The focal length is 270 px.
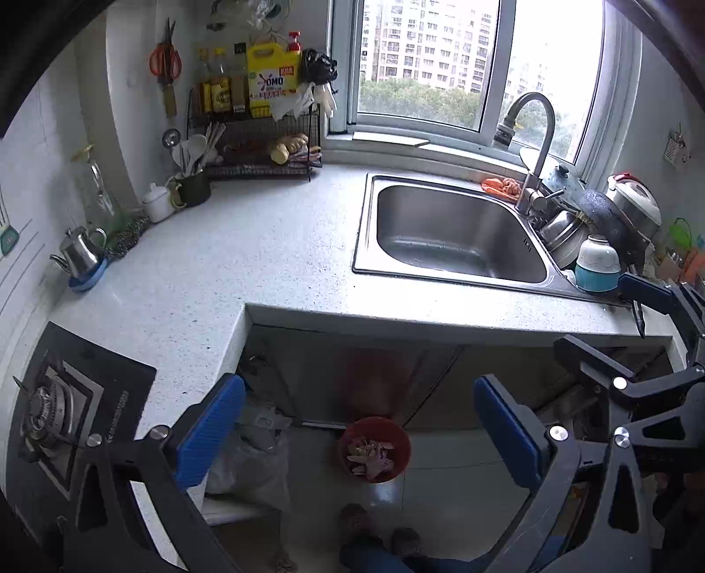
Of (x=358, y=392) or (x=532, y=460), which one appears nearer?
(x=532, y=460)

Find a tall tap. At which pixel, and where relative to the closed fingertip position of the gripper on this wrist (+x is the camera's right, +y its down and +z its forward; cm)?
[545,147], offset (45.8, -38.7, 32.8)

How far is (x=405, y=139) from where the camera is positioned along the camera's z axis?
67.6 centimetres

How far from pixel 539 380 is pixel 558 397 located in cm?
23.4

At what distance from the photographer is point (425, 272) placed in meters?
0.411

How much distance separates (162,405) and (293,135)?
2.222ft

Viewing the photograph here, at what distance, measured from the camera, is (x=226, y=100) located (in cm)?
50.1

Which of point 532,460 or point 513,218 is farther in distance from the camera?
point 513,218

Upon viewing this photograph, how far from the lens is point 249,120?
0.545 m

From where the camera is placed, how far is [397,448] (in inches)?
29.09

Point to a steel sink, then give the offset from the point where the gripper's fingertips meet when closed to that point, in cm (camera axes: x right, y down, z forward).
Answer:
[458, 234], offset (30.0, -20.8, 59.9)

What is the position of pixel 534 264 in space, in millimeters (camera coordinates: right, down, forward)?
(402, -66, 509)

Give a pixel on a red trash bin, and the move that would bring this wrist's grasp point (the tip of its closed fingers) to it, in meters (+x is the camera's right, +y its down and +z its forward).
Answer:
(375, 448), offset (0.063, 0.462, 0.632)

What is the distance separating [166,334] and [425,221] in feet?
2.179

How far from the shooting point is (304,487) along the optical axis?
0.737 m

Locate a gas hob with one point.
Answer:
(57, 414)

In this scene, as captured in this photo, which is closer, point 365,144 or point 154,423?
point 154,423

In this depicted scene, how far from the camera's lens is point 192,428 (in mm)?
73

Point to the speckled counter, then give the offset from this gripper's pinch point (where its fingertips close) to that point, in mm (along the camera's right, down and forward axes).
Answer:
(229,247), offset (-223, -117, 307)

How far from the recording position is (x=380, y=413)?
0.728 metres

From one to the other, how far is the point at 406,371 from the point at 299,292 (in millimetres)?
266

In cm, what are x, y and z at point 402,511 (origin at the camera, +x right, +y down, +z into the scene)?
(16.3, 75.0, 69.5)
